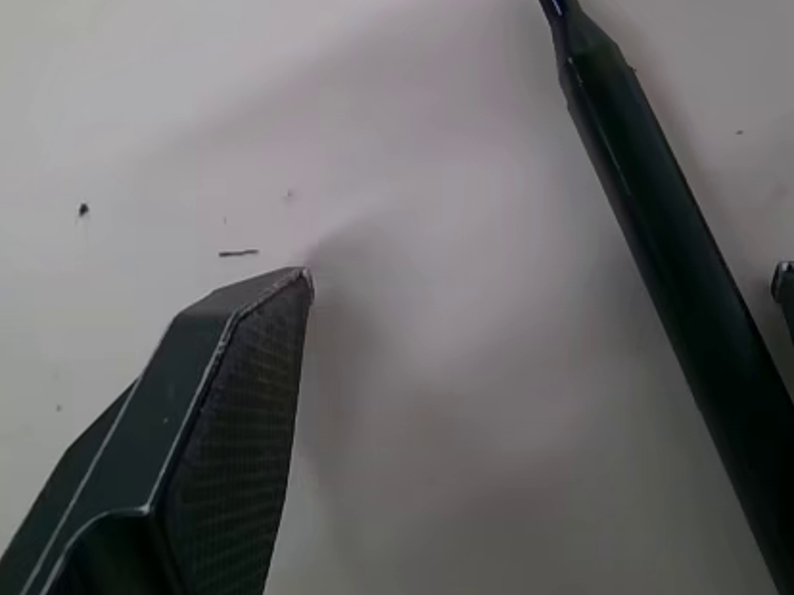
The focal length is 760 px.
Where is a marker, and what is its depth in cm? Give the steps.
Position in the image: (689, 296)
Edges: (677, 359), (755, 321)
Apparent size = √((755 − 677)² + (359 − 321)²) = 87 px
Real size ≈ 1.0 cm
Distance = focal length × real size / apparent size = 760 × 1.0 / 87 = 8.7 cm
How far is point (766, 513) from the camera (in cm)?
9.1
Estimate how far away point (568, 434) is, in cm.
10.1
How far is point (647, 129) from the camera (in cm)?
9.9
